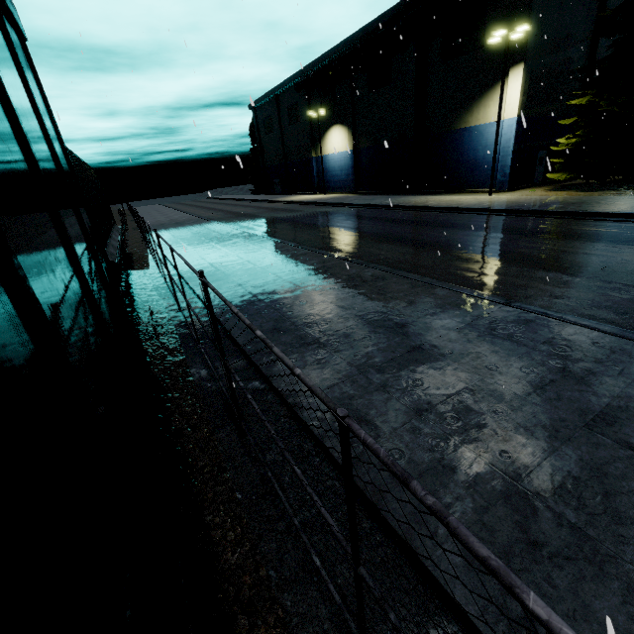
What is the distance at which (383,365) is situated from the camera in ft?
16.7

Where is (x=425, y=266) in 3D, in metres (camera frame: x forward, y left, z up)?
(10.40, -3.56, 1.64)

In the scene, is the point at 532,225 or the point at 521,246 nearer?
the point at 521,246

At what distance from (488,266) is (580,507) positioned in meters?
8.19

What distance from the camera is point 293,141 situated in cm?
5169

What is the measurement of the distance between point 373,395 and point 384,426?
596 mm

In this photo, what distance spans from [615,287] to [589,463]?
6384 millimetres

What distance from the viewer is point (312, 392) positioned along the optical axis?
1482 millimetres

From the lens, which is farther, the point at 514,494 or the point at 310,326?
the point at 310,326

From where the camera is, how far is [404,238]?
14.7 m

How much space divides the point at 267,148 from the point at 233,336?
207 ft

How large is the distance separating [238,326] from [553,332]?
6.04m

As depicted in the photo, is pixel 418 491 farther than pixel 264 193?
No

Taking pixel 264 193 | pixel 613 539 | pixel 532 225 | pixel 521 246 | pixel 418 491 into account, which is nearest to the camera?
pixel 418 491

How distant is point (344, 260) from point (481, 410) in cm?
800

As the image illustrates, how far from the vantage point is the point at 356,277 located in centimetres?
930

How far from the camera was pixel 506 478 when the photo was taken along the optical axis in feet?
10.2

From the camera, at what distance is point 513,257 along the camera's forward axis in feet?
34.0

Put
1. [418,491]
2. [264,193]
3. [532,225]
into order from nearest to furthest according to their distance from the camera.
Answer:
1. [418,491]
2. [532,225]
3. [264,193]

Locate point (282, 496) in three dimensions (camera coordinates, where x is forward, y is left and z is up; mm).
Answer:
(3221, 347, -1827)

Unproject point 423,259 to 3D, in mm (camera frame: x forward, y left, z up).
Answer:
(11258, -3782, 2058)

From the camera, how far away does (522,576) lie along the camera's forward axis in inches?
94.0

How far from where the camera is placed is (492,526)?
2.73 meters
